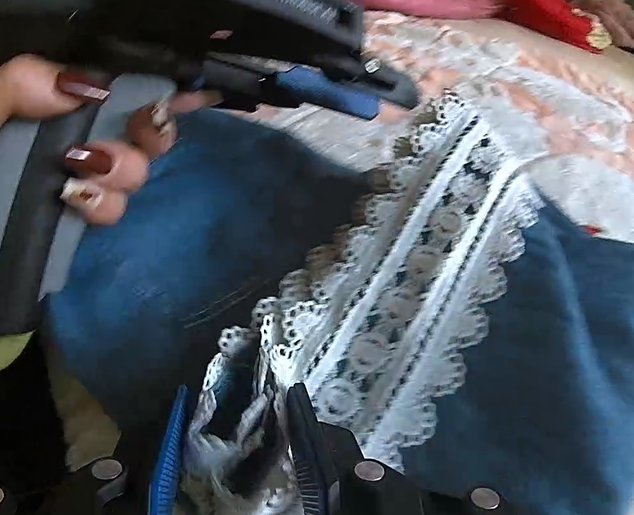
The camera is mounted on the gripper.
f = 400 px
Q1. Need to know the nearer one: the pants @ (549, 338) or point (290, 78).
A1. The closer one is the pants @ (549, 338).

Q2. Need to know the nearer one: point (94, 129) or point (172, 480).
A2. The closer one is point (172, 480).

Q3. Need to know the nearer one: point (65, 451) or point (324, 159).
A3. The closer one is point (65, 451).

